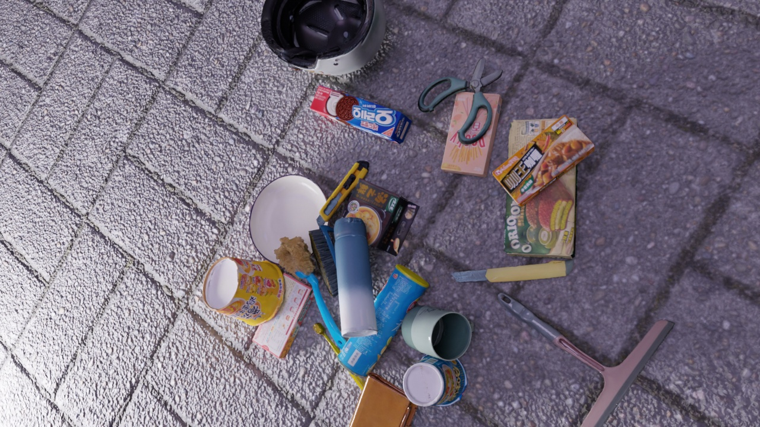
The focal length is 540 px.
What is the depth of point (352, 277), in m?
0.95
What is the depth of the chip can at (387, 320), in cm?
101.0
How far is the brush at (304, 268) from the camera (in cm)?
105.9
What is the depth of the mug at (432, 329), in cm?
95.3
